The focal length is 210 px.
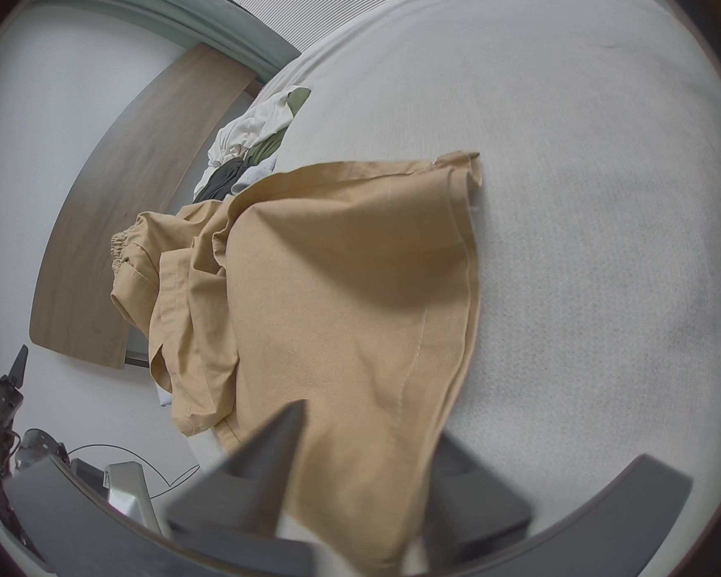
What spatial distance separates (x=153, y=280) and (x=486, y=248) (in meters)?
0.31

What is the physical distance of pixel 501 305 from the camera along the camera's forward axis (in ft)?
0.25

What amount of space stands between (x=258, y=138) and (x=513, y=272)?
1.351 feet

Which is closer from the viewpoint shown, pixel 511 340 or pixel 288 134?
pixel 511 340

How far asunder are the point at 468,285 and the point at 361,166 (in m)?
0.11

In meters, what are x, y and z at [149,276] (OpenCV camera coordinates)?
(-0.237, -0.014, 0.177)

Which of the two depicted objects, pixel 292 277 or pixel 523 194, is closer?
pixel 523 194

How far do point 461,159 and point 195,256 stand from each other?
0.23m

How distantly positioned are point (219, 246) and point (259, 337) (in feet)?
0.34

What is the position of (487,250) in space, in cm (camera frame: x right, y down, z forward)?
(5.5, -1.6, 8.5)

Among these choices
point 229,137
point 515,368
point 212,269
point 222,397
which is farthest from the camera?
point 229,137

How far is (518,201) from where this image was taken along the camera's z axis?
3.15 inches

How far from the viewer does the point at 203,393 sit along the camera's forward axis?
0.457 ft

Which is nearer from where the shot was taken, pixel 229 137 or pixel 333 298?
pixel 333 298

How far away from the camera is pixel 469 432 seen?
0.225ft

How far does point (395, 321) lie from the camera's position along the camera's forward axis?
0.12 m

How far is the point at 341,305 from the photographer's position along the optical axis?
0.437 ft

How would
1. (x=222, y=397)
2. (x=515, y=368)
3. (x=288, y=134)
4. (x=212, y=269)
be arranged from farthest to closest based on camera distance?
(x=288, y=134)
(x=212, y=269)
(x=222, y=397)
(x=515, y=368)

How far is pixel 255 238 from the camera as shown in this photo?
0.15m

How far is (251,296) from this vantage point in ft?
0.48

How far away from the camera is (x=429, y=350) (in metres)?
0.10

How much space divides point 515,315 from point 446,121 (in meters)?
0.12

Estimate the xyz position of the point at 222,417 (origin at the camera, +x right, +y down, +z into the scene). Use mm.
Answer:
(-113, 107, 140)
